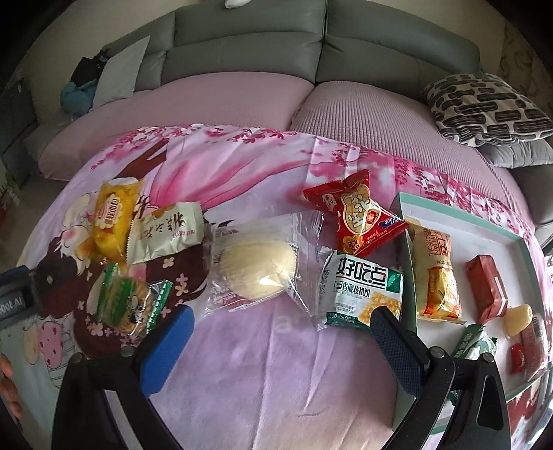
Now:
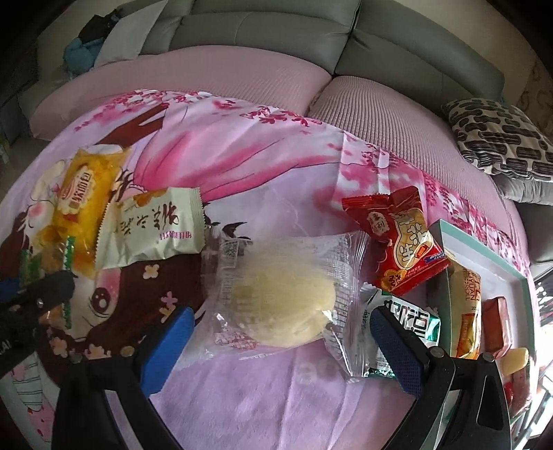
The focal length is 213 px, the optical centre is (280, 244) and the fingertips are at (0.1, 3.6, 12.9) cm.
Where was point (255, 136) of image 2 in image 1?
[239, 155]
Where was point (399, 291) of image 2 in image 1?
[362, 255]
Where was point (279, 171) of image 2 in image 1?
[259, 179]
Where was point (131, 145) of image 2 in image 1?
[144, 176]
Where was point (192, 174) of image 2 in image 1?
[194, 192]
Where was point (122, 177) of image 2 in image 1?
[141, 201]
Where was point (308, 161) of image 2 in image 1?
[282, 167]
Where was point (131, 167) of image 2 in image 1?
[146, 192]
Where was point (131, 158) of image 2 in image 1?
[146, 186]
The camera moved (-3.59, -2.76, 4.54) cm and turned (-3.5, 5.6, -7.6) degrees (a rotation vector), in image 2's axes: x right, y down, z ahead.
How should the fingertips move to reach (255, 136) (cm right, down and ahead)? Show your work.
Same point in image 1: (239, 155)
Lens distortion: large, but it mostly cancels out here
With the camera's turn undone = (239, 155) rotated by (3.5, -5.6, 7.6) degrees = (229, 131)
Shift in x = 229 - 255 = -26 px
Pixels from centre = 229 - 280 = -51 px
Depth = (focal length * move right - pixels from centre * move ahead) / shift = (213 * (-3.59) - (-51) * 4.54) / (-26) = (-764.67 - (-231.54)) / (-26) = -533.13 / (-26) = 20.5 cm
Right of the camera: about -2.7 cm
Down from the camera: about -11.4 cm
Offset = (right, down, depth) - fingertips = (-2.7, -11.4, 20.5) - (0.1, 3.6, 12.9) = (-2.8, -15.0, 7.6) cm
Between the fingers? no
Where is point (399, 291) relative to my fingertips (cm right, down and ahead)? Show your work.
Same point in image 1: (362, 255)
Lens distortion: too large to triangulate
Estimated depth: about 13.6 cm
Right of the camera: about 8.7 cm
Down from the camera: about 3.5 cm
Offset = (right, down, depth) - fingertips = (8.7, 3.5, 13.6) - (0.1, 3.6, 12.9) = (8.6, -0.1, 0.7) cm
Between the fingers? no
